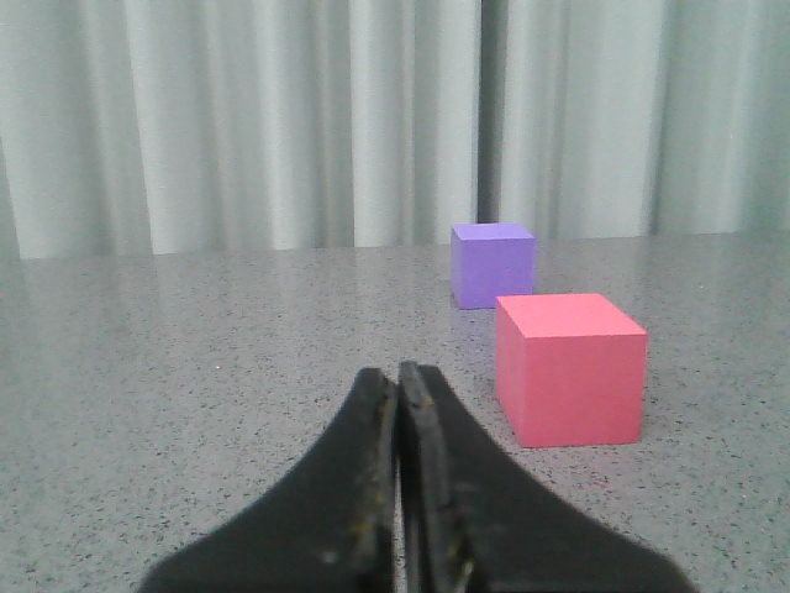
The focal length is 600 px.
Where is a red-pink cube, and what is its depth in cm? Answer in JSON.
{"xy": [570, 366], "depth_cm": 29.7}
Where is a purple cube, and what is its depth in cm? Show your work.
Position in the image: (493, 262)
Endpoints: (493, 222), (493, 307)
Size in pixels = 307 - 222 = 85 px
Physical size: about 7.6 cm
Distance = focal length * physical size / size in pixels = 600 * 7.6 / 85 = 53.6 cm
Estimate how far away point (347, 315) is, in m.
0.50
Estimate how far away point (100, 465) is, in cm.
30.2
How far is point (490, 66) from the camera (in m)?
0.69
